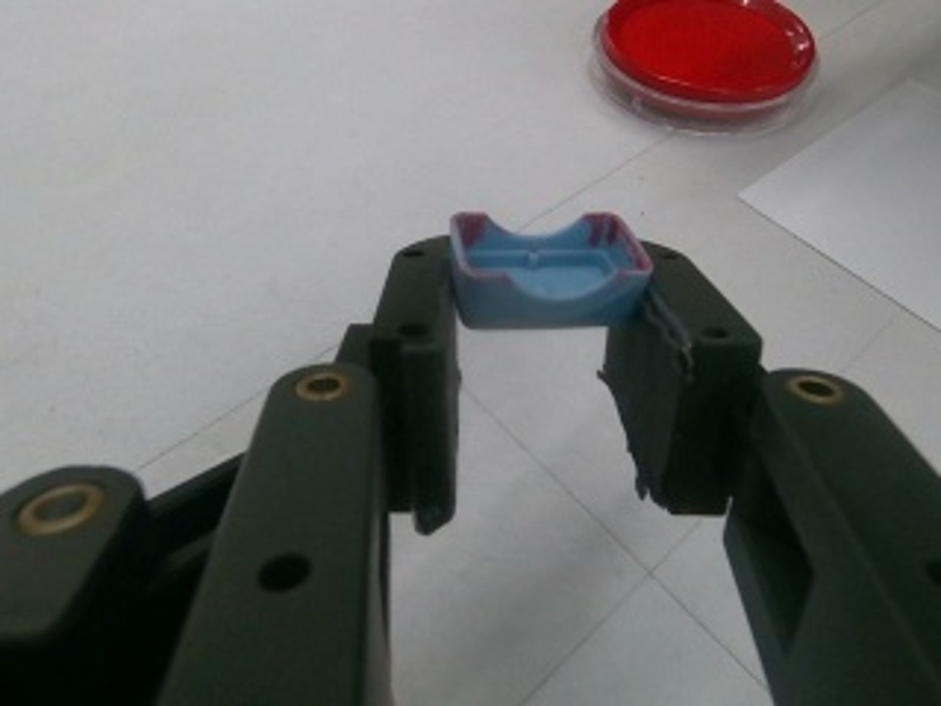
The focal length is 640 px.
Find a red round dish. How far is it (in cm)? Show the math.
Pixel: (704, 51)
Edges: (604, 51), (813, 51)
Apparent span = 813 - 604 = 209 px
Physical span ≈ 7.5 cm
Depth = focal length · physical span / apparent span = 640 · 7.5 / 209 = 23.0 cm
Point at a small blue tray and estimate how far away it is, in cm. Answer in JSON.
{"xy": [563, 280], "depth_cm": 7.8}
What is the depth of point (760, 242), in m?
0.190
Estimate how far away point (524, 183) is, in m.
0.204
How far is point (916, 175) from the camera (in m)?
0.208
